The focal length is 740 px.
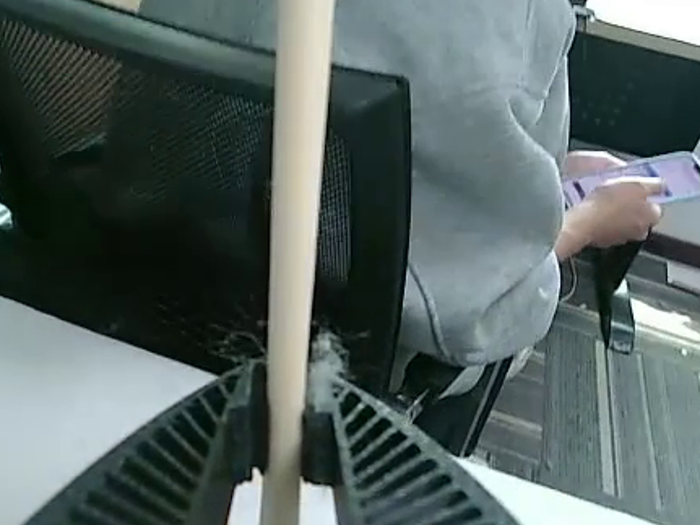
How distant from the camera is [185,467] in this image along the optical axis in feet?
0.343

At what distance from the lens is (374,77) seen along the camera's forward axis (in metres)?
0.348

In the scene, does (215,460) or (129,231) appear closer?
(215,460)

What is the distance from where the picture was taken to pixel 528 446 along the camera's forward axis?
1517 millimetres

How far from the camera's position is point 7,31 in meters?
0.469

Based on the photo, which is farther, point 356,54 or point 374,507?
point 356,54

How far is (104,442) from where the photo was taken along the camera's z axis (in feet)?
1.229

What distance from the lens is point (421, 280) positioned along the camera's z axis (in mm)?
553

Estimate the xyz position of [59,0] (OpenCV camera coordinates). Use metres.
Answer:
(-0.148, -0.134, 0.371)

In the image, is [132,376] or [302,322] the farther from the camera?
[132,376]

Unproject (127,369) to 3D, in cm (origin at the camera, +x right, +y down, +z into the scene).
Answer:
(-12.8, 6.2, 41.7)

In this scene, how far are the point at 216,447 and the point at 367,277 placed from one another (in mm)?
359

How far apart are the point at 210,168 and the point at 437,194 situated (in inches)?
6.64

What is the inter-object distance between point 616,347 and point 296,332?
1.850 metres

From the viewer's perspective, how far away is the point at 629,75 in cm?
169.4

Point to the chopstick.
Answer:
(299, 137)

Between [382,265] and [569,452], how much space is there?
3.984 feet

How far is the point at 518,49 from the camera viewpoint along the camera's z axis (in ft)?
1.671
